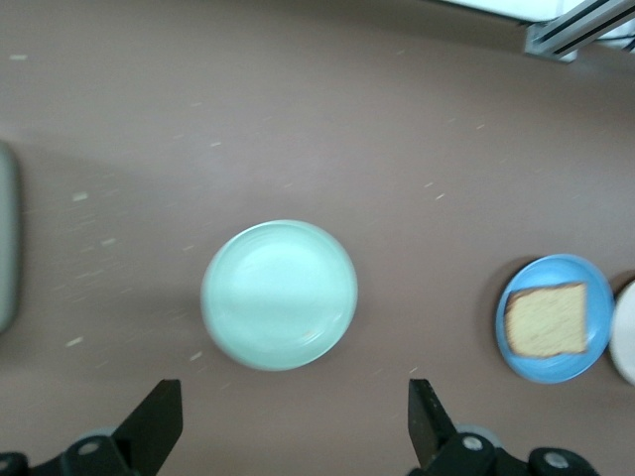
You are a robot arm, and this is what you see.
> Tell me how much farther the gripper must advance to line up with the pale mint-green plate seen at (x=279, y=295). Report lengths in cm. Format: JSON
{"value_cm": 36}
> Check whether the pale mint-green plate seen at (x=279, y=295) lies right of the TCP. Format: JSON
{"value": false}
